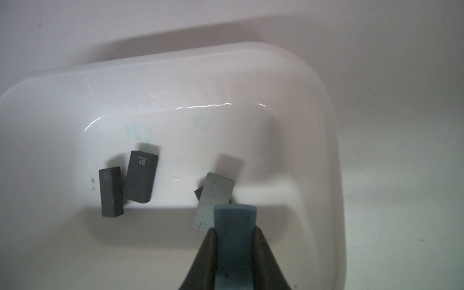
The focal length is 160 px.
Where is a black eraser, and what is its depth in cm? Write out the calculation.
Position in the image: (142, 160)
Endpoints: (135, 201), (145, 152)
Apparent size = sqrt((145 - 135)**2 + (201 - 152)**2) = 50 px
Actual size ~ 4.6 cm
Depth = focal length * actual size / apparent size = 160 * 4.6 / 50 = 14.7 cm
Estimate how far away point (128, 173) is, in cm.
16.0
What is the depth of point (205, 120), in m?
0.161
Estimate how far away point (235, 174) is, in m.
0.156
